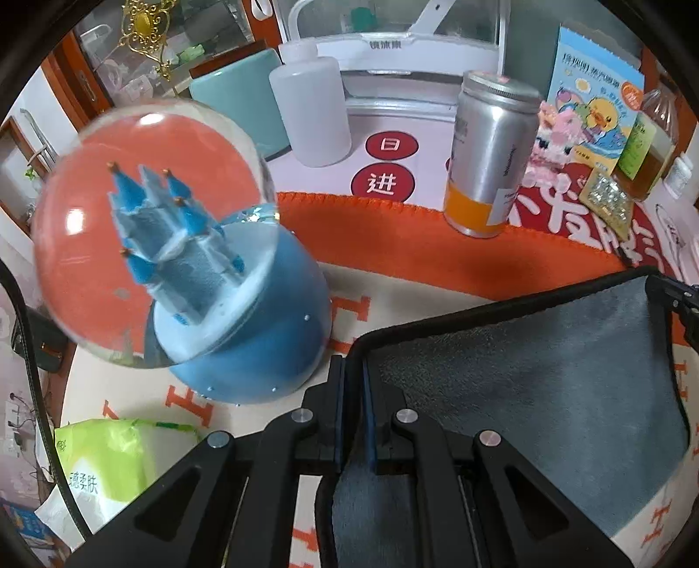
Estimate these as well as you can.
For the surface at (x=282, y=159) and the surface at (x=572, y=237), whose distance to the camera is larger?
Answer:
The surface at (x=282, y=159).
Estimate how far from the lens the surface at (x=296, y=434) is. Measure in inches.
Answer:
2.8 inches.
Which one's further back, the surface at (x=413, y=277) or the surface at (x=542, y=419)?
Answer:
The surface at (x=413, y=277).
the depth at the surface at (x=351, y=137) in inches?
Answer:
10.4 inches.
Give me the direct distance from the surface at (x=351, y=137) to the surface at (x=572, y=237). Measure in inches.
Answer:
9.8 inches.
